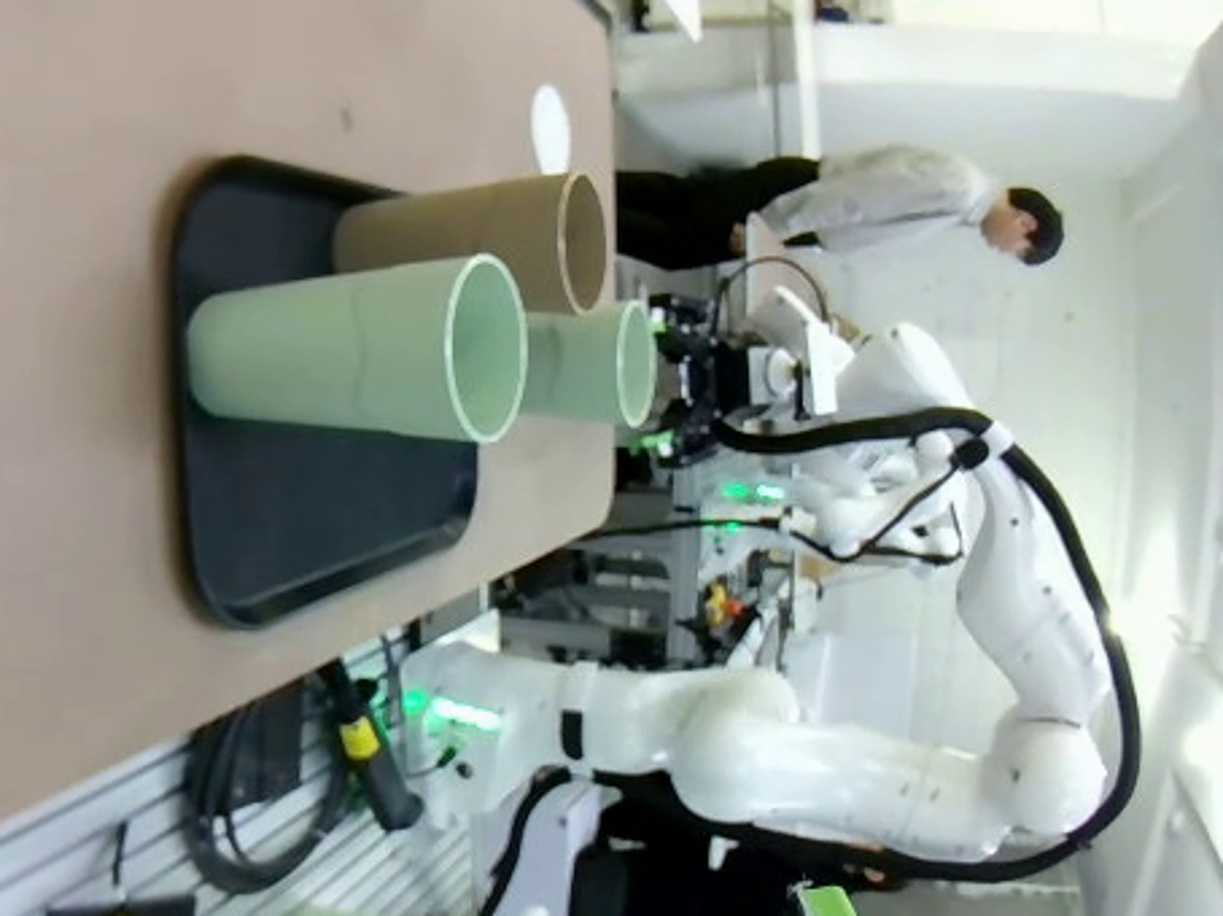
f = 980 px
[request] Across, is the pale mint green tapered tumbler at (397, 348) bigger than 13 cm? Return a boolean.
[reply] False
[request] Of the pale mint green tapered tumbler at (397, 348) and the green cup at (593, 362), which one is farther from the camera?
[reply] green cup
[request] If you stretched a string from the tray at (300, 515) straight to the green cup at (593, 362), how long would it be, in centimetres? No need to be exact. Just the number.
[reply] 21
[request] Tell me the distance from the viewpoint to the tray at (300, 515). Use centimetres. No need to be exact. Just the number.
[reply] 60
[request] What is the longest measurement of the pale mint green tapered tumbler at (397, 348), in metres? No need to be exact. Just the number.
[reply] 0.17
